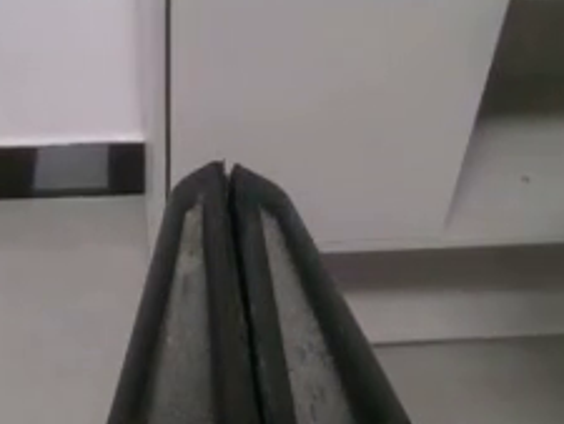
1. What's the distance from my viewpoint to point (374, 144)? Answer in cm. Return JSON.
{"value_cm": 59.2}
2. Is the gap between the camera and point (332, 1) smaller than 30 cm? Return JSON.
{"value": false}
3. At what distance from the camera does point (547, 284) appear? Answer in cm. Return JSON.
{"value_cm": 81.3}
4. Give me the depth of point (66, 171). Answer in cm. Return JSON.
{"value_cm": 82.1}
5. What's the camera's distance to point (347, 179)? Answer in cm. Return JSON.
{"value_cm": 60.8}
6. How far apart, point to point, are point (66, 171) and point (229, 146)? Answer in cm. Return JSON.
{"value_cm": 31.8}
